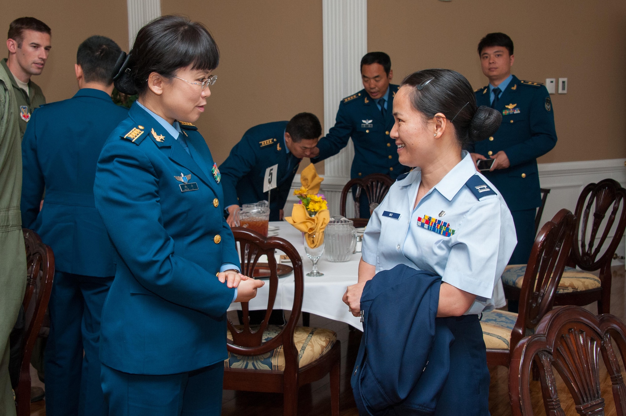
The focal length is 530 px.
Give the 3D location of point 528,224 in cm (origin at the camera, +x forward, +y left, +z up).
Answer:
(330, -134, -10)

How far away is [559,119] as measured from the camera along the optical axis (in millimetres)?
4434

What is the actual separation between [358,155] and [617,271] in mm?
2536

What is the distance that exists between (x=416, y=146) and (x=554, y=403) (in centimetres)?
61

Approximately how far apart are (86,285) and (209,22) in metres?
3.17

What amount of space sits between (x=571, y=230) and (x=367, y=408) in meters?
1.30

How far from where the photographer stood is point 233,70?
15.1 ft

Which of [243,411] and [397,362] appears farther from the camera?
[243,411]

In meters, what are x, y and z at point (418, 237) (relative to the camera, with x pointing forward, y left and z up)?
(1.22, -0.24, -0.07)

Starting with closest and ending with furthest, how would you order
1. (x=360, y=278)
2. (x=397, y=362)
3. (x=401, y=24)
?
1. (x=397, y=362)
2. (x=360, y=278)
3. (x=401, y=24)

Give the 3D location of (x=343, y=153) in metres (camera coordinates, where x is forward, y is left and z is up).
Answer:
(4.31, -0.24, 0.45)

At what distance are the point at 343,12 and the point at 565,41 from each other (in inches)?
74.4

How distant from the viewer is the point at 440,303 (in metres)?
1.13

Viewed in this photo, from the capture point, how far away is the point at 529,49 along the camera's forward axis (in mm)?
4320

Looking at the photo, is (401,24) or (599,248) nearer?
(599,248)

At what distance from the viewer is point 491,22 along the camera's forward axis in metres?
4.25

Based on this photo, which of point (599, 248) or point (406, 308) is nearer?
point (406, 308)

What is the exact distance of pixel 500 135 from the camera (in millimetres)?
3287

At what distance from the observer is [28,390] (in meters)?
1.58

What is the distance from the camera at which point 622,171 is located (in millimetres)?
4715

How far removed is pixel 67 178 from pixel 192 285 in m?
1.20

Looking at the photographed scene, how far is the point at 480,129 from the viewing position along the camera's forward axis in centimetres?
124

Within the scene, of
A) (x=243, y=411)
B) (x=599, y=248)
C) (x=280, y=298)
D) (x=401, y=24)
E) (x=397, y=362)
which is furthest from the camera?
(x=401, y=24)
